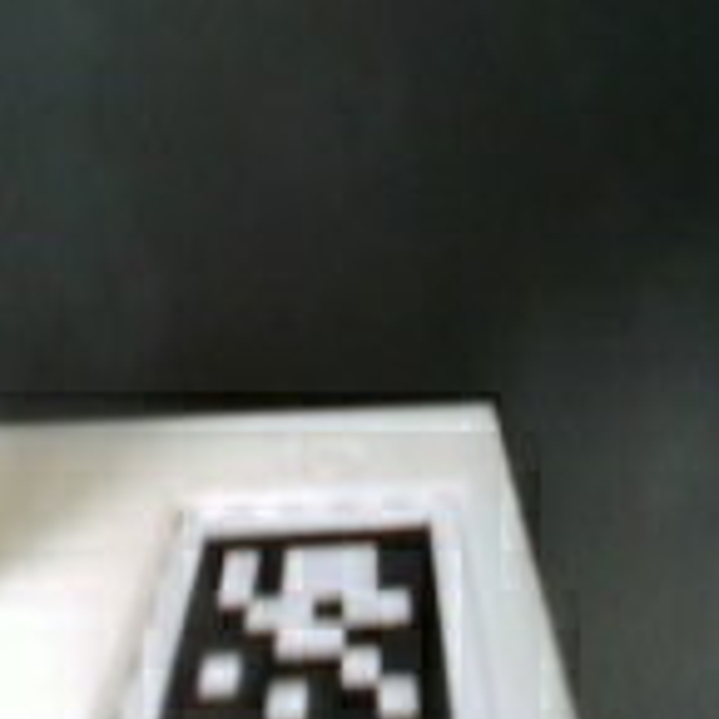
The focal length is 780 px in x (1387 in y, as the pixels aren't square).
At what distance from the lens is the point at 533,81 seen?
96 millimetres

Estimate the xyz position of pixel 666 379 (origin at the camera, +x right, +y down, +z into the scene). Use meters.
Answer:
(0.040, 0.001, 0.102)

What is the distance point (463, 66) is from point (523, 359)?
0.023 meters

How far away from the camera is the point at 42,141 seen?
0.320 ft

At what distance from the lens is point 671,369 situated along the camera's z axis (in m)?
0.102

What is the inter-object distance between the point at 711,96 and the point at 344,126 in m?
0.046

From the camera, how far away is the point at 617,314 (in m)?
0.100

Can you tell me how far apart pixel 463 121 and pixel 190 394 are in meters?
0.040

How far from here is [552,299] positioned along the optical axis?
0.100m

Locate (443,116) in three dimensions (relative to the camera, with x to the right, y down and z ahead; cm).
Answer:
(1.0, -1.7, 9.7)

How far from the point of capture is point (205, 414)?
0.103 m

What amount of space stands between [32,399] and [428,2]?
0.189 ft

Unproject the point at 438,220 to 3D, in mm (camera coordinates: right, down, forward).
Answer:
(10, -10, 99)

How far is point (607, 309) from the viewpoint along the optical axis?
0.329 ft

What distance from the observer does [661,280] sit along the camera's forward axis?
0.100 meters

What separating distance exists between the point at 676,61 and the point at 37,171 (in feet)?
0.259

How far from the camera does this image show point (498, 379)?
0.334 ft
